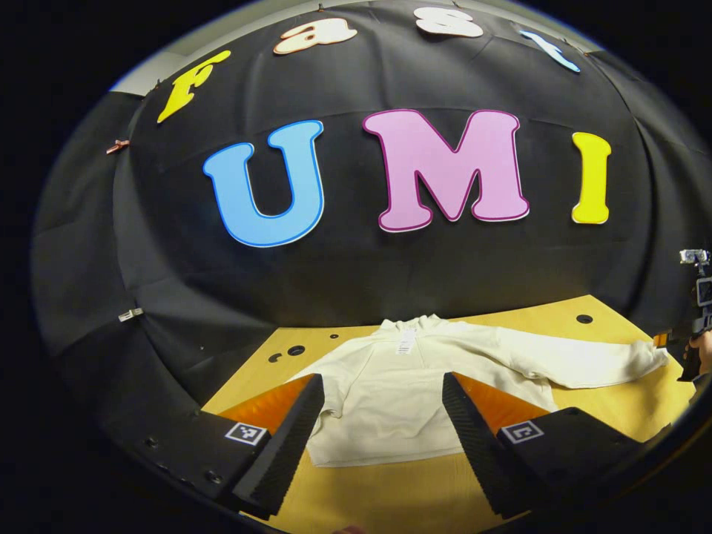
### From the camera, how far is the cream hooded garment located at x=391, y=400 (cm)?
37.4 cm or so.

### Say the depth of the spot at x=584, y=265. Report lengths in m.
It's about 0.447 m away.

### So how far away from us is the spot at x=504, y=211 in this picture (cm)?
The spot at x=504, y=211 sits about 43.7 cm away.

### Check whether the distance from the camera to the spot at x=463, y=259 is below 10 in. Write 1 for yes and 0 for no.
0

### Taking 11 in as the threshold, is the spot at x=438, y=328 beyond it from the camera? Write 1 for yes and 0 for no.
1

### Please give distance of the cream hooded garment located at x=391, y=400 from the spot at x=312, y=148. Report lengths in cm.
Straight line: 60.9 cm.

